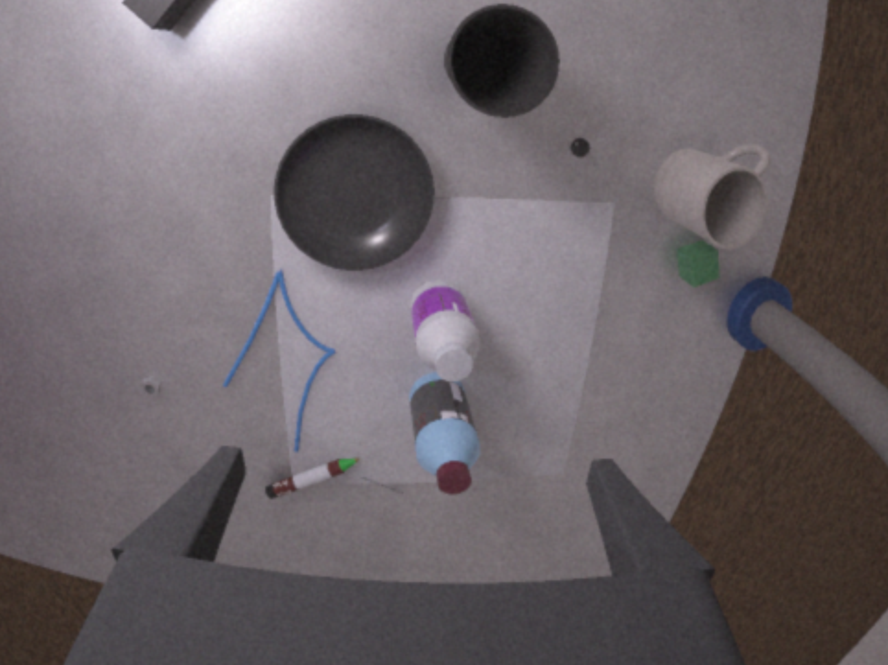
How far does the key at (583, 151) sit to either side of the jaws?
Looks like 14.9 centimeters to the right.
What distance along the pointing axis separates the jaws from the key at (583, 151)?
39.0 centimeters ahead.
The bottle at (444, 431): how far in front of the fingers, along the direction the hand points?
The bottle at (444, 431) is 27.7 centimeters ahead.
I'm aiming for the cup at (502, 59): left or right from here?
Confirmed: right.
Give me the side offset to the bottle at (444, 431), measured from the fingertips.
It comes to 1.8 centimeters to the right.
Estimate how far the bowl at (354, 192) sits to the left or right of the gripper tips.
6.4 centimeters to the left or so.
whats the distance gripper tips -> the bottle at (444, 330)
Approximately 30.3 centimeters.
